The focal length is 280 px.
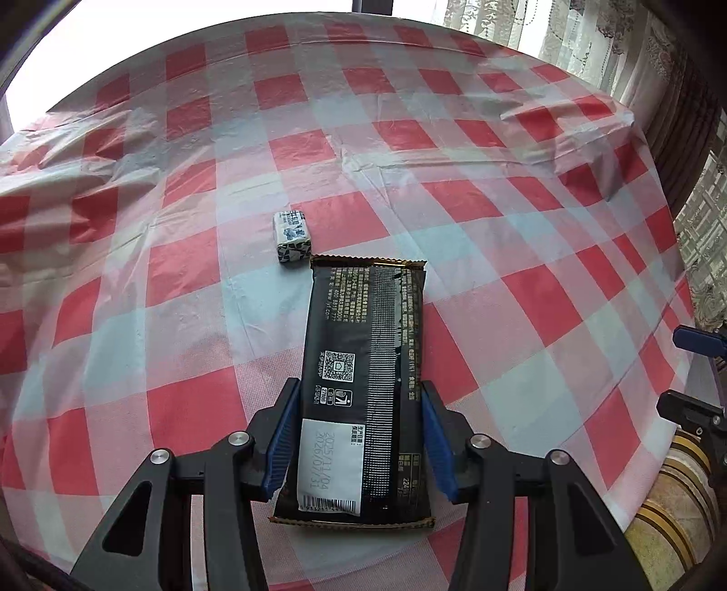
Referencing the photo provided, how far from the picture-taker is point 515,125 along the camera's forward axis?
0.28 metres

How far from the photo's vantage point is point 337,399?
0.11 meters

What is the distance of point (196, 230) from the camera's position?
177 mm

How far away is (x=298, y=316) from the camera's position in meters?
0.15

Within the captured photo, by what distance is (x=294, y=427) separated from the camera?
0.10 m

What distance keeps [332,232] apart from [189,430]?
146 millimetres

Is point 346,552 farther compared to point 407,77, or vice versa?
point 407,77

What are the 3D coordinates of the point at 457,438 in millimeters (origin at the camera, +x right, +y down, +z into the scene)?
(32, 40, 80)

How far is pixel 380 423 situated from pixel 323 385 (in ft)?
0.09

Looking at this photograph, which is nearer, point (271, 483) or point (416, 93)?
point (271, 483)

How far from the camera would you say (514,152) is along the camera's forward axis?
27.4 cm

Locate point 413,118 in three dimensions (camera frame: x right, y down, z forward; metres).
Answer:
(0.064, -0.228, 0.264)

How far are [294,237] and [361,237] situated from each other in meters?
0.05

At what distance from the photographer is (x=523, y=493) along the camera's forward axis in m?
0.06

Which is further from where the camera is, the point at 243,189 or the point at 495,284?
the point at 243,189

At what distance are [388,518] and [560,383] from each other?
12.5cm

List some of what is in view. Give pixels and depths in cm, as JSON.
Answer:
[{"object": "red-and-white checked plastic cloth", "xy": [454, 150], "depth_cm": 25.3}, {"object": "small white-and-blue wrapped candy block", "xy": [291, 236], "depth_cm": 15.6}]

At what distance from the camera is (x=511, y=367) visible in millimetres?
138
